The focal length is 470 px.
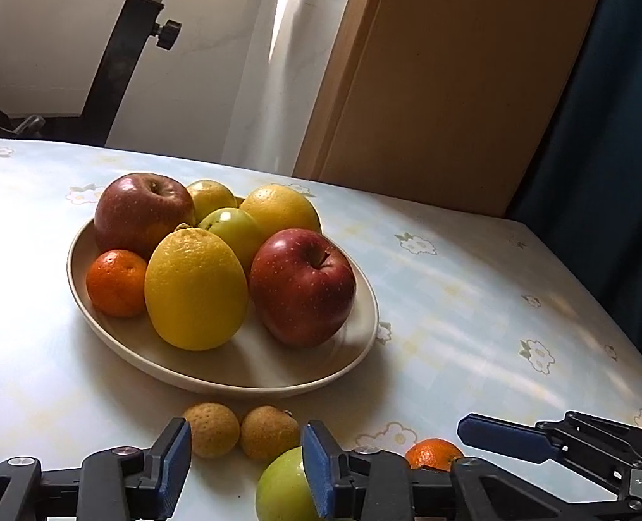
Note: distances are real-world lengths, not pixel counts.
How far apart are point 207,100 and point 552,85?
762 mm

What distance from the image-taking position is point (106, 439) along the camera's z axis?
0.623ft

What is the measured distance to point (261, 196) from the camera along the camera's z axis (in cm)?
32.5

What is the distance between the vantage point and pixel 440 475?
0.099m

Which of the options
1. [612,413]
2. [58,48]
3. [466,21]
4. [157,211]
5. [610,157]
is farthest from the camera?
[58,48]

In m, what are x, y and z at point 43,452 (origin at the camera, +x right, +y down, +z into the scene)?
(-0.122, 0.084, 0.171)

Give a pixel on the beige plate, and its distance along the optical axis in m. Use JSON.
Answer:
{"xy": [355, 358], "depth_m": 0.258}

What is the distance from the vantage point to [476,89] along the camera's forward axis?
1.792 feet

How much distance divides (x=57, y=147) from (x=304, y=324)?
338mm

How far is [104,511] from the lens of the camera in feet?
0.224

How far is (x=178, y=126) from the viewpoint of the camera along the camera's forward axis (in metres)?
1.059

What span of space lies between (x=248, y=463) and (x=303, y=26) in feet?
2.167

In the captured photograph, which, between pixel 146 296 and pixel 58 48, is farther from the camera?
pixel 58 48

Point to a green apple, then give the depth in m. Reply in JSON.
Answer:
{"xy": [290, 513], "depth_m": 0.151}

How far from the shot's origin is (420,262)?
44.3cm

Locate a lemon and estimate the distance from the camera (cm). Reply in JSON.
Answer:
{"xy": [195, 288], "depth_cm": 22.2}

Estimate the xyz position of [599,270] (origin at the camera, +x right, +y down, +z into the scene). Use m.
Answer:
(0.414, 0.001, 0.614)

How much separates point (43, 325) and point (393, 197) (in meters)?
0.431

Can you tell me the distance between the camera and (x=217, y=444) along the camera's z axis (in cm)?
19.4

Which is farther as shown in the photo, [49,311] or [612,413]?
[612,413]
